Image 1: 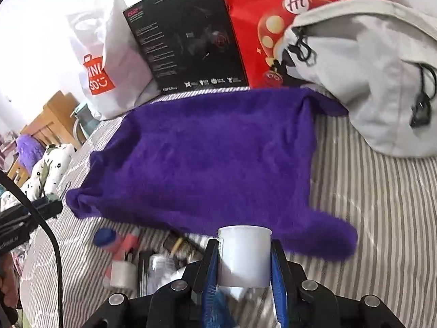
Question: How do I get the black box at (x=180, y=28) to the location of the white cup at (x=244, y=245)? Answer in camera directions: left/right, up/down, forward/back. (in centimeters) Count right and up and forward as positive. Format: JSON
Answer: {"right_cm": 11, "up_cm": -32, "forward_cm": -17}

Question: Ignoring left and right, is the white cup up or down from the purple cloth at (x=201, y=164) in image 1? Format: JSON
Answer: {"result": "down"}

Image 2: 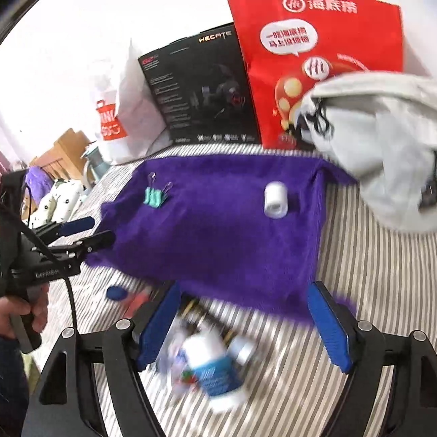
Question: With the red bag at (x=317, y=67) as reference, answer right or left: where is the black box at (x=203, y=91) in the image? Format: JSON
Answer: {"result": "left"}

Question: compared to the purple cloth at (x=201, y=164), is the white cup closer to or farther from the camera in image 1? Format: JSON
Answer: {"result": "closer"}

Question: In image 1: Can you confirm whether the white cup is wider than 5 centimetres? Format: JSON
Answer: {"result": false}

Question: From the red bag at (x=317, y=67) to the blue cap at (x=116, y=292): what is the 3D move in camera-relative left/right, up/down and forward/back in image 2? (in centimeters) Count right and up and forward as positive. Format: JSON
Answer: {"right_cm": -25, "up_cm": -29, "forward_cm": 2}

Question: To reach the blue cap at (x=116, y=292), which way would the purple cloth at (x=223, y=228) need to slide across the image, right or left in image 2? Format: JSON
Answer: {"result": "left"}

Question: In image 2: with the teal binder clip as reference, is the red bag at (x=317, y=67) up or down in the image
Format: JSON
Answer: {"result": "up"}

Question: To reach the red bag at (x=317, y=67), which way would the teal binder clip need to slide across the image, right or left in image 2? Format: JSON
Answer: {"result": "right"}

